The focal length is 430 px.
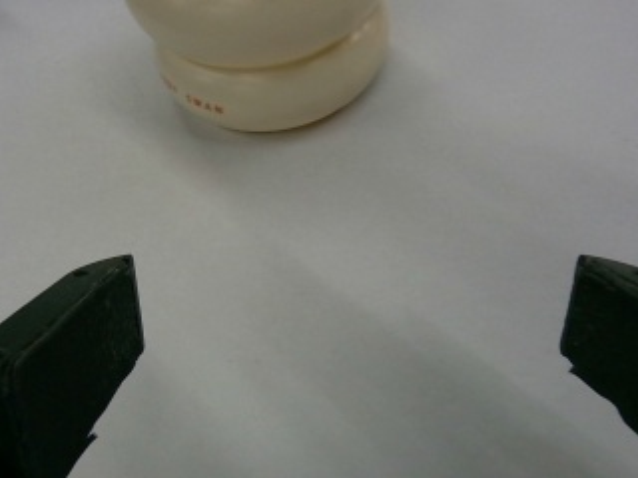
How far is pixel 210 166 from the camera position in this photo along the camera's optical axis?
0.587 ft

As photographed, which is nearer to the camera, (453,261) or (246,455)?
(246,455)

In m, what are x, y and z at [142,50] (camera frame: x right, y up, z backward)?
(-0.092, 0.098, -0.222)

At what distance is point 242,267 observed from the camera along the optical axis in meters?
0.154

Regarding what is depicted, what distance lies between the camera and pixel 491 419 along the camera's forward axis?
0.123 meters

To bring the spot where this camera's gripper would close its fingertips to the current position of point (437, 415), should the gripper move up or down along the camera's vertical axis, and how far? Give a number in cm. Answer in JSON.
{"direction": "down", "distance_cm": 4.4}

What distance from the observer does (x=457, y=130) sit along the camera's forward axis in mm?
178

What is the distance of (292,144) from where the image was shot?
7.15 inches

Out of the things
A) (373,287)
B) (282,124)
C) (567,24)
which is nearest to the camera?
(373,287)

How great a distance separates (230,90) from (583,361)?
0.138m

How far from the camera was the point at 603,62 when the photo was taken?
192 mm

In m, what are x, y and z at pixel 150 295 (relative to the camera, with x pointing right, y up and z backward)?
(-0.059, -0.020, -0.151)

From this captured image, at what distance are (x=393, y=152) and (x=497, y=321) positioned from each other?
0.076 metres

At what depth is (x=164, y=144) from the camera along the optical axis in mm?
187

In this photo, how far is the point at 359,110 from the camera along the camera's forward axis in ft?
0.618

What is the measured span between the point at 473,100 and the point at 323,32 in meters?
0.077

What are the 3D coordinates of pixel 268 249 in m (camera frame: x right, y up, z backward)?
(-0.018, -0.004, -0.157)

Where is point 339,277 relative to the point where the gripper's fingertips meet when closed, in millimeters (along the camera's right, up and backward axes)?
(1, -7, -37)

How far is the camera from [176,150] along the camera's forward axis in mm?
185

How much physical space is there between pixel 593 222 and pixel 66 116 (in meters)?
0.227

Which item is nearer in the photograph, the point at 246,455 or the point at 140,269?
the point at 246,455

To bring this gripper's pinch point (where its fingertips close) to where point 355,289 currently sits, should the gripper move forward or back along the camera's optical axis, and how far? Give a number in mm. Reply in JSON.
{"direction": "forward", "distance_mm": 34}

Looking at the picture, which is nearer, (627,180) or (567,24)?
(627,180)

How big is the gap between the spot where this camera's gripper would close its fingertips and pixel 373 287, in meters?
0.037

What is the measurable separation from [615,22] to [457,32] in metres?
0.072

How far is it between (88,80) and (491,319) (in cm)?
21.4

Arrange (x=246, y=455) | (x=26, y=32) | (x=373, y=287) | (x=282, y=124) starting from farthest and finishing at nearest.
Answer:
(x=26, y=32), (x=282, y=124), (x=373, y=287), (x=246, y=455)
